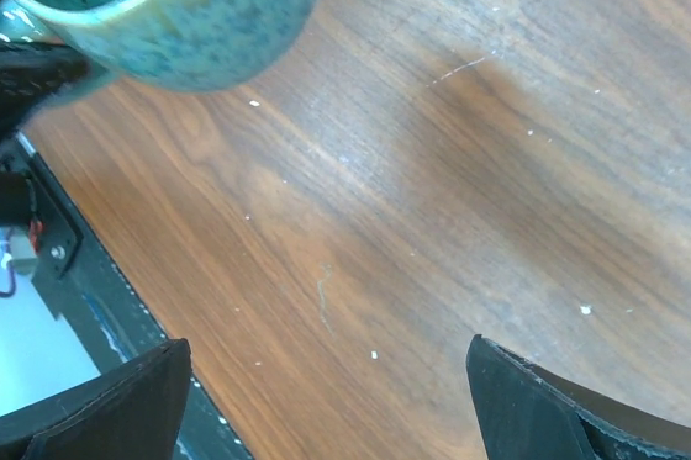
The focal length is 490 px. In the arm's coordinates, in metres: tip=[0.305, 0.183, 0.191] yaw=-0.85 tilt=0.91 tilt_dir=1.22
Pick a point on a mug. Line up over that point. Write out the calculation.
Mug: pixel (178, 38)
Going straight down, the gripper lands at: (480, 292)
Offset right in the picture: about -0.045 m
Offset up in the picture: about 0.096 m
Picture right, in the arm's axes = (cos(yaw), sin(yaw)) = (cos(-0.85), sin(-0.85)) = (0.660, -0.751)
Picture up, in the arm's axes = (-sin(yaw), cos(yaw)) = (0.751, 0.660)
Move = offset right * picture right + offset up * picture up = -0.045 * (0.660, -0.751) + 0.096 * (0.751, 0.660) = (0.042, 0.097) m
Target = tip + move = (0.305, 0.183) + (0.042, 0.097) = (0.347, 0.280) m
Length of the move = sqrt(0.042^2 + 0.097^2) = 0.106 m
Already lined up (within 0.02 m)? 0.106 >= 0.02, so no
